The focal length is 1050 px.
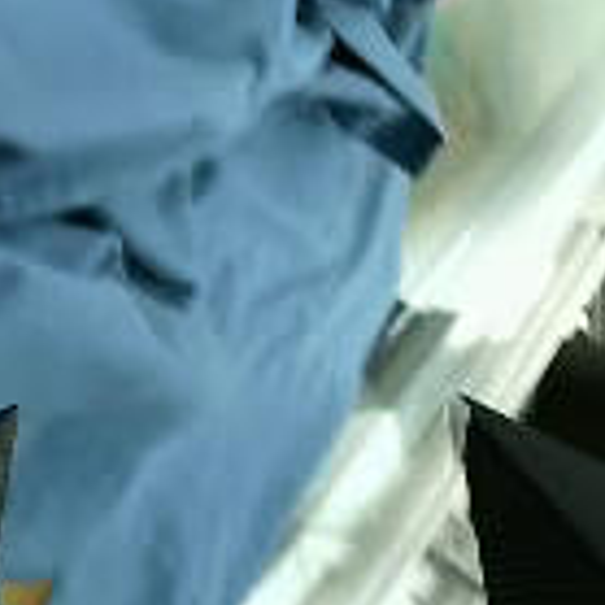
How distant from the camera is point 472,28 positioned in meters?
0.60

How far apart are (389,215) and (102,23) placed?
209mm

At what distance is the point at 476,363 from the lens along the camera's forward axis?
2.258 feet

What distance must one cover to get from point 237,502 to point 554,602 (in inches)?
13.98

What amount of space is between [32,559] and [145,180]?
5.23 inches

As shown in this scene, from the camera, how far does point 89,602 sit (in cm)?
37.6

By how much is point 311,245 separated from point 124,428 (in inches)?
4.97

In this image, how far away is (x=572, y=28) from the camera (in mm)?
735

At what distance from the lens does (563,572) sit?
9.5cm

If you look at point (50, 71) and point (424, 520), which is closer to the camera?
point (50, 71)

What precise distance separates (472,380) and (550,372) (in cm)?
7.8

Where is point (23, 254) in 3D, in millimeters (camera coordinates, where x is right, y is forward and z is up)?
(-83, 309, 14)

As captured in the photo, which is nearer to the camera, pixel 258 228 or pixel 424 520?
pixel 258 228

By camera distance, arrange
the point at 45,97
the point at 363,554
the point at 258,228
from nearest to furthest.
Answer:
the point at 45,97
the point at 258,228
the point at 363,554

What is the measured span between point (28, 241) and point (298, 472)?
0.21 meters

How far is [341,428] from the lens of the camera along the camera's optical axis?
0.51m

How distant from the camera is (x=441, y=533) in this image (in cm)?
63.6

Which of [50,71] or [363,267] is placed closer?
[50,71]

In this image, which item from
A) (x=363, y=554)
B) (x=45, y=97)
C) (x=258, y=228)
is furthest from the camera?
(x=363, y=554)

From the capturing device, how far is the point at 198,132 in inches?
14.28

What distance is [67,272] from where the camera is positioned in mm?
325

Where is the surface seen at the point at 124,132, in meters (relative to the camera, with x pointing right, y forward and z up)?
(-0.057, 0.331, 0.054)

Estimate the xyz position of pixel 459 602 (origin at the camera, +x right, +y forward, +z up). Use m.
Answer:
(0.107, 0.733, -0.207)
